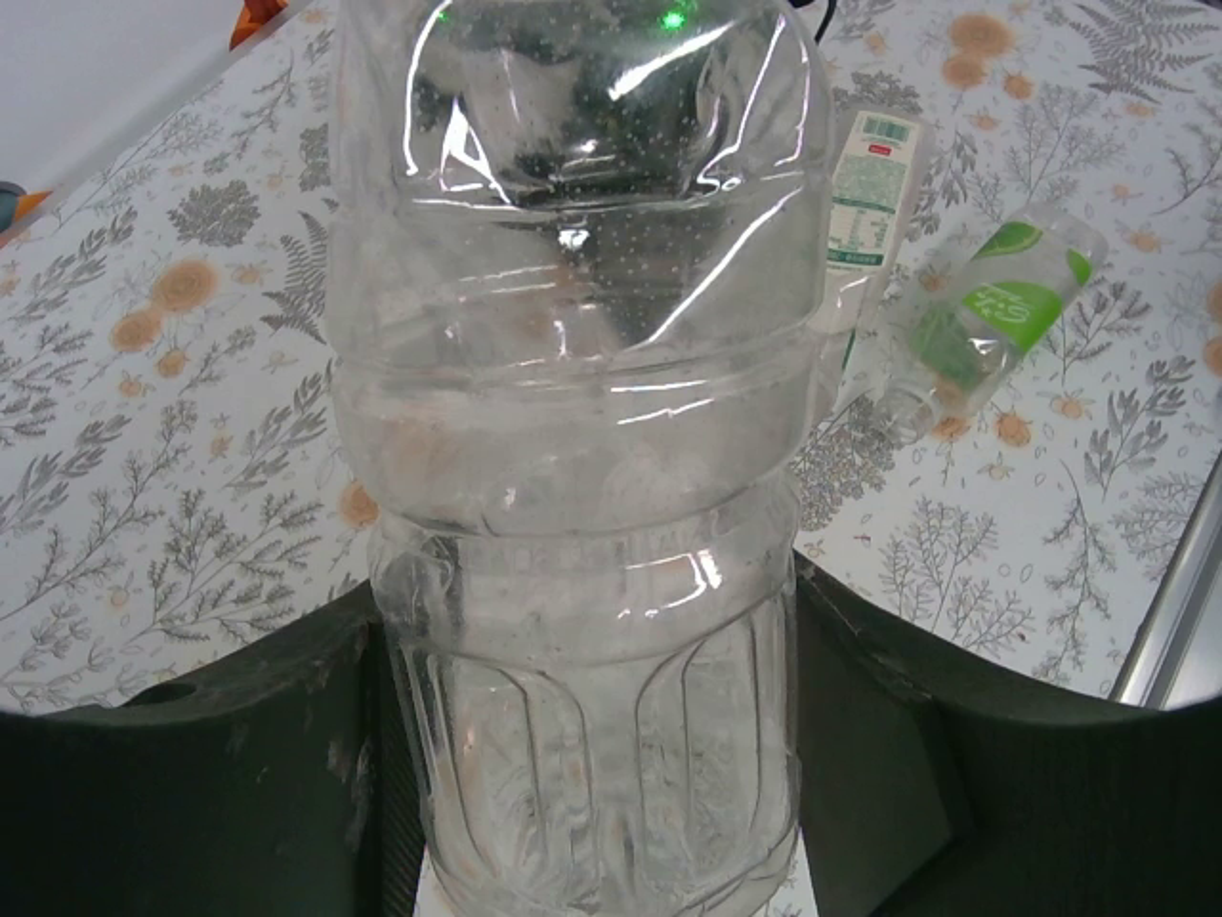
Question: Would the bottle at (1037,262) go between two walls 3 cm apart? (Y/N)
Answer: N

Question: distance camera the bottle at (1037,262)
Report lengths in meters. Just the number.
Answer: 0.40

